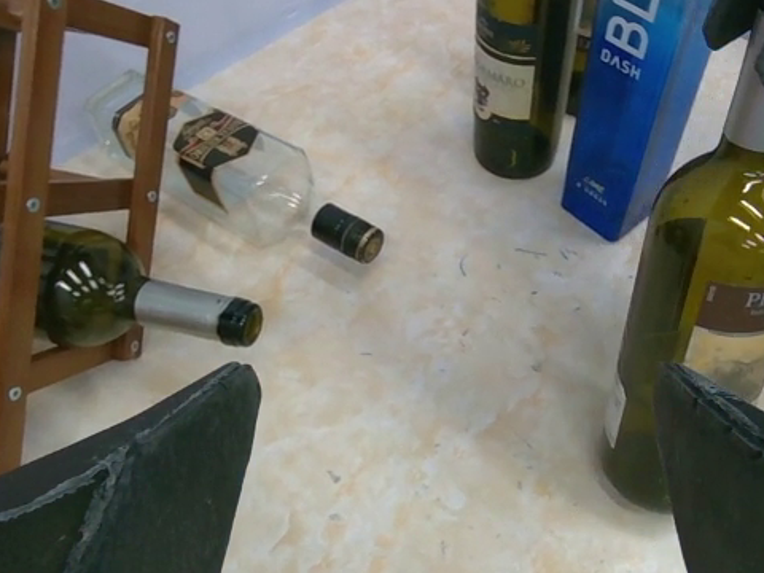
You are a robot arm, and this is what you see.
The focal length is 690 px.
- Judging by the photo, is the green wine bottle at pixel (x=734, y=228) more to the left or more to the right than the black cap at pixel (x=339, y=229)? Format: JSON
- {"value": "right"}
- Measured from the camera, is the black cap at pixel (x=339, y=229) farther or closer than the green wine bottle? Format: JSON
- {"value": "farther"}
